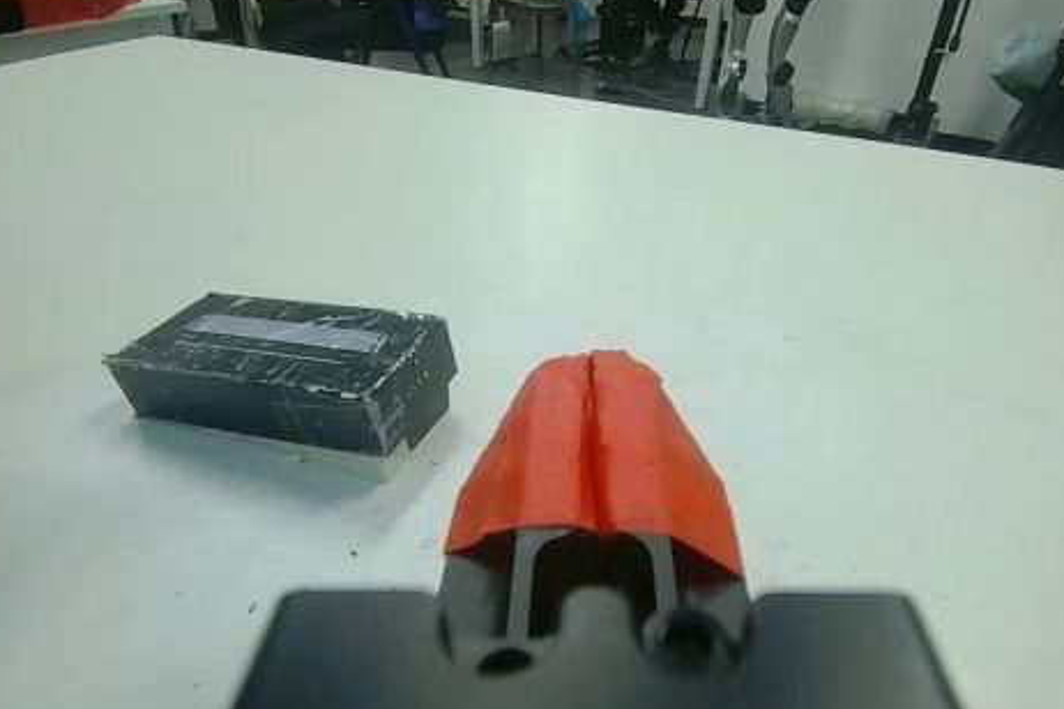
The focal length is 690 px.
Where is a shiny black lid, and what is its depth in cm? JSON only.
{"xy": [286, 346], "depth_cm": 25.2}
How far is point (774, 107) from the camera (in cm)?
318.0
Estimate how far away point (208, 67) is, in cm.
71.2
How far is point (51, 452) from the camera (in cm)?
24.0
